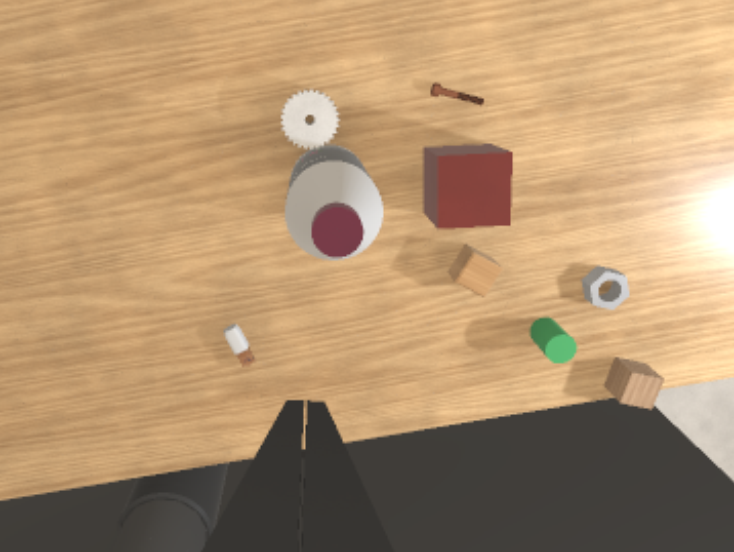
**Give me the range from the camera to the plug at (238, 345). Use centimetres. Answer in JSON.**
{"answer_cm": 52.2}

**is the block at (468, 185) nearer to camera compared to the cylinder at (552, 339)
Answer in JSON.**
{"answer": true}

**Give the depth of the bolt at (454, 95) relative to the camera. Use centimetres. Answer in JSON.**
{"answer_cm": 47.6}

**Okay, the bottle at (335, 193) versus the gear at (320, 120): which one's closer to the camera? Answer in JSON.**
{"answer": "bottle"}

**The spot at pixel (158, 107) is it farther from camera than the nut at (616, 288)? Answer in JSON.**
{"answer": false}

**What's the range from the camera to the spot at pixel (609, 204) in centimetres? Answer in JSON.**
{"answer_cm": 52.6}

